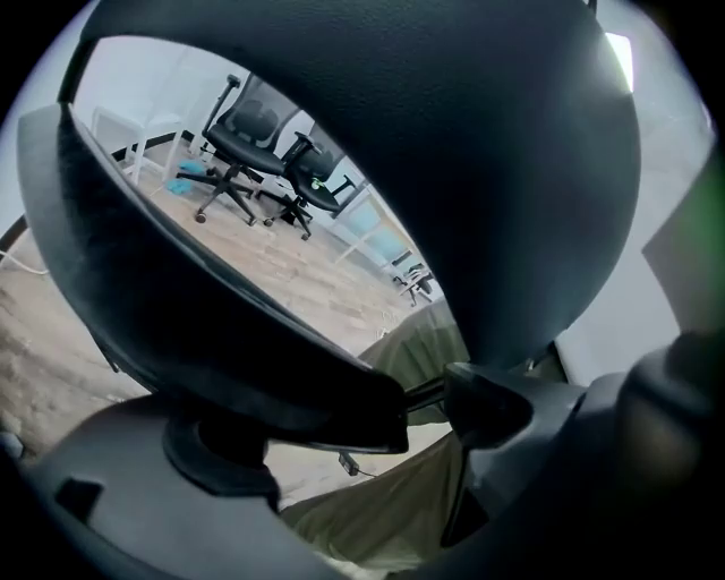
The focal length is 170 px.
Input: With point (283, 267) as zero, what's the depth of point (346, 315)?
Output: Estimated 0.26 m.
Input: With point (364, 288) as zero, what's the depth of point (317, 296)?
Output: Estimated -0.72 m.
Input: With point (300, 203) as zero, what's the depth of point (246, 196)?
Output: Estimated -0.27 m.
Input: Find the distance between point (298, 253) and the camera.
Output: It's 1.43 m away.
